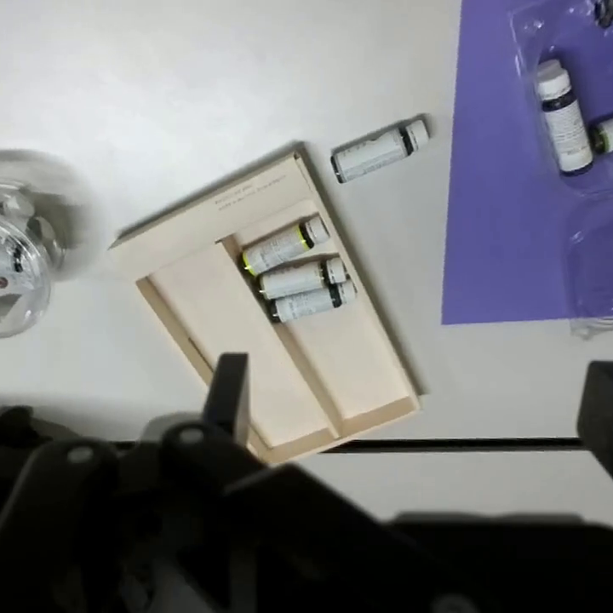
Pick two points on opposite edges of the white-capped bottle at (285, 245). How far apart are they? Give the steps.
True size ~ 8.0 cm
Edge pixels: (242, 267), (325, 226)
Size in the image = sqrt((325 - 242)**2 + (267 - 226)**2) = 93 px
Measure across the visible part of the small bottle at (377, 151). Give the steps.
True size ~ 8.0 cm
Edge pixels: (333, 171), (427, 130)
Size in the image = sqrt((427 - 333)**2 + (171 - 130)**2) = 103 px
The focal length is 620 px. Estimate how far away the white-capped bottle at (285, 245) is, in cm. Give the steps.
Distance from the camera = focal length * true size / size in the image = 620 * 8.0 / 93 = 53.3 cm
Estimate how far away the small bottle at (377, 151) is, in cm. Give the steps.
Distance from the camera = focal length * true size / size in the image = 620 * 8.0 / 103 = 48.2 cm
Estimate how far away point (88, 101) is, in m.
0.494
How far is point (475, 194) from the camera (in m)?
0.533
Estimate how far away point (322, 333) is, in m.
0.601
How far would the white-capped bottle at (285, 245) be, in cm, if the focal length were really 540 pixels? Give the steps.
Distance from the camera = focal length * true size / size in the image = 540 * 8.0 / 93 = 46.5 cm
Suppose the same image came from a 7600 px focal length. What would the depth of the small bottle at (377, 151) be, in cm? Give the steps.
Distance from the camera = focal length * true size / size in the image = 7600 * 8.0 / 103 = 590.3 cm
